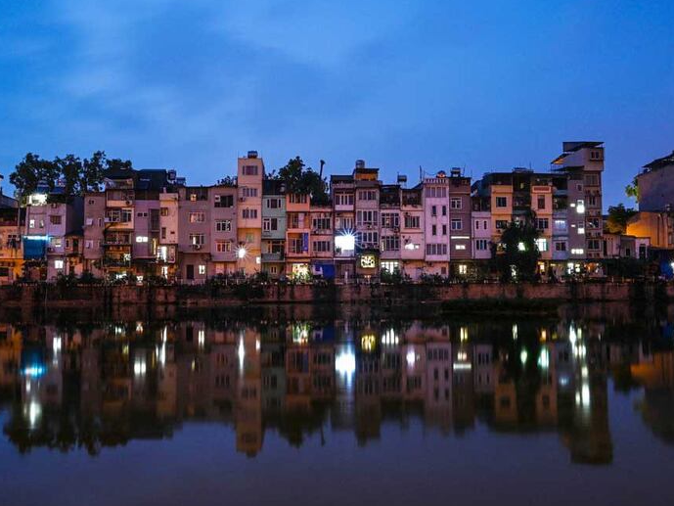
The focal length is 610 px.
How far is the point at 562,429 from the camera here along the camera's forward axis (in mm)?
14913

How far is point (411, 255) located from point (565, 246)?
19.7 m

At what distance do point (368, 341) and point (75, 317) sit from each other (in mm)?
29774

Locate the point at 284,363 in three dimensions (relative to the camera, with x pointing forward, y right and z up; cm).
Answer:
(2523, -220, -460)

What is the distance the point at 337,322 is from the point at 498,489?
3477 centimetres

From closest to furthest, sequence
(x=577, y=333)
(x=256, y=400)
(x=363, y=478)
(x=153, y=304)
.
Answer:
(x=363, y=478)
(x=256, y=400)
(x=577, y=333)
(x=153, y=304)

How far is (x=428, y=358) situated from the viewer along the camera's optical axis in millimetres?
26524

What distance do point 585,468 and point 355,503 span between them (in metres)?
4.96

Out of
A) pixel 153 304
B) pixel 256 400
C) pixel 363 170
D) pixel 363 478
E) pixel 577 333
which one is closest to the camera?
pixel 363 478

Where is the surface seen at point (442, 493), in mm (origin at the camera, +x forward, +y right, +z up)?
(10896, 1886, -4299)

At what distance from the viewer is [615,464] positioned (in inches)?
490

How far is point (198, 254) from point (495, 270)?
3541 centimetres

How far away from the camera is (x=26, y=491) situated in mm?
10981

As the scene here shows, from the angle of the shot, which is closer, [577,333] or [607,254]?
[577,333]

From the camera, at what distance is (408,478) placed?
11651mm

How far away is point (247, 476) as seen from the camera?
38.8 ft

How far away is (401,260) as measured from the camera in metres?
75.3

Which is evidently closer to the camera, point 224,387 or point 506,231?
point 224,387

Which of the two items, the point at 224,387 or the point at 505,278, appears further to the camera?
the point at 505,278

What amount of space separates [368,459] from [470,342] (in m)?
20.8

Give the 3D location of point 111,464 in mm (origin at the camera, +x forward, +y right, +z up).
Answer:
(12410, -4652, -4350)

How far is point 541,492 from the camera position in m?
10.9

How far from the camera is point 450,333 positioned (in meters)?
37.1
